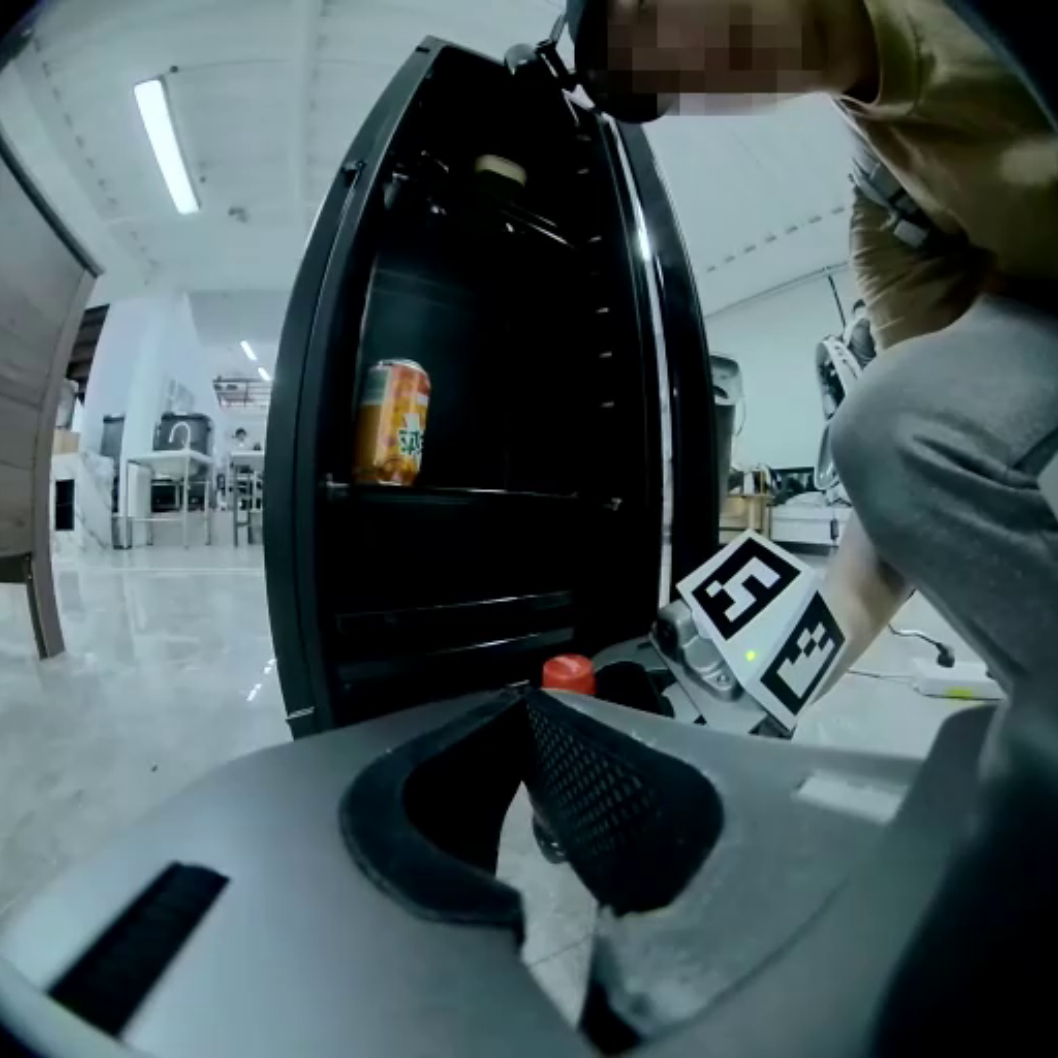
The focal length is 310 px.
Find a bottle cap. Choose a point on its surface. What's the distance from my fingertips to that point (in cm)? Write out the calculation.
Where the fingertips would meet: at (543, 671), depth: about 11.0 cm
Bottle cap: at (569, 674), depth: about 16.3 cm
Ahead = object depth - fingertip depth = 16.3 - 11.0 = 5.3 cm
Right of the fingertips: about 1.9 cm
Down from the fingertips: about 2.8 cm
Distance = sqrt(ahead^2 + right^2 + down^2) = sqrt(5.3^2 + 1.9^2 + 2.8^2) = 6.3 cm
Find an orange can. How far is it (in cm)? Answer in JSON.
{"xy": [391, 424], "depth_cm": 24.2}
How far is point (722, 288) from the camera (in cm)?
244.3
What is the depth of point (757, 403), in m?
2.566
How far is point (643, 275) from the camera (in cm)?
33.1
